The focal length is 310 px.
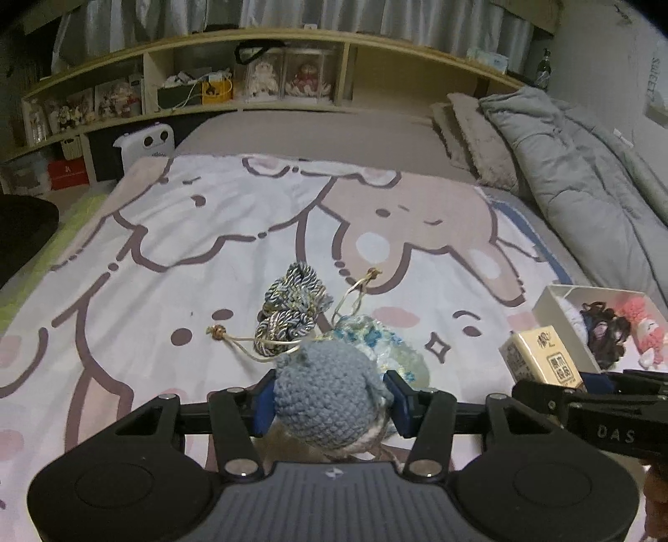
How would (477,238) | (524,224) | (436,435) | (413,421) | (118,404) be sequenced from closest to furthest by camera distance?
(436,435) → (413,421) → (118,404) → (477,238) → (524,224)

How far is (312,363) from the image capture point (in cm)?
11.9

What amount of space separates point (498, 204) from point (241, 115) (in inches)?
30.97

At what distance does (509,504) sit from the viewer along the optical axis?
0.044 meters

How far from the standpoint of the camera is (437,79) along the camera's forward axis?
3.306 feet

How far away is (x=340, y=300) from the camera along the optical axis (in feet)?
1.024

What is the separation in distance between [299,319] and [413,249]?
0.211 metres

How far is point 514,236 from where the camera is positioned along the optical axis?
456 mm

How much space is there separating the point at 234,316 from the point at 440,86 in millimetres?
1319

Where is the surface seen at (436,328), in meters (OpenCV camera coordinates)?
(0.103, 0.023, 0.307)

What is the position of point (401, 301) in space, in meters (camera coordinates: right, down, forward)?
(0.071, -0.004, 0.327)

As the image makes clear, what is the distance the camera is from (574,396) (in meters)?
0.123

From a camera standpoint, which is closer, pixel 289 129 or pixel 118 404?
pixel 118 404

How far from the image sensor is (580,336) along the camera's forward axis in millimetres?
268

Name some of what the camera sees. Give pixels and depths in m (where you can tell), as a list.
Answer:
- pink knitted toy (646, 333)
- blue-grey crocheted toy (326, 396): 0.112 m
- cartoon blanket (167, 258): 0.315 m

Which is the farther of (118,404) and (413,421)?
(118,404)

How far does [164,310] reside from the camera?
0.264m

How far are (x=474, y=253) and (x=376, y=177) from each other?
0.777 ft
